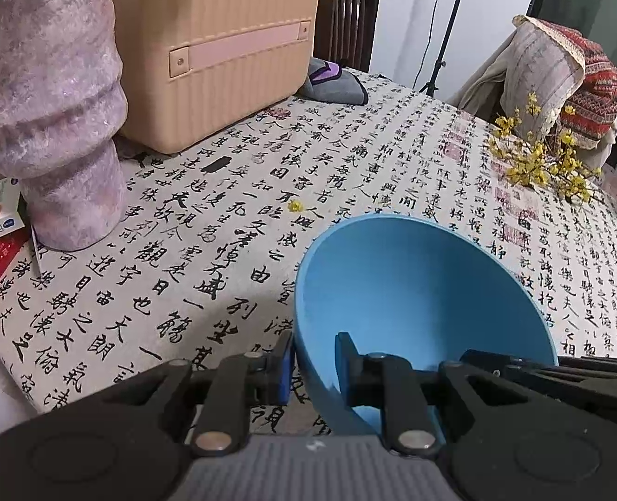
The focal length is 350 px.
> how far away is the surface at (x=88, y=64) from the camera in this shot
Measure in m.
Its depth is about 0.19m.
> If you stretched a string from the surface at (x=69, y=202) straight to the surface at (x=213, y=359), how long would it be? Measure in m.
Best guess: 0.18m.
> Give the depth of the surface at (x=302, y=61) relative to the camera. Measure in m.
Approximately 0.49m.
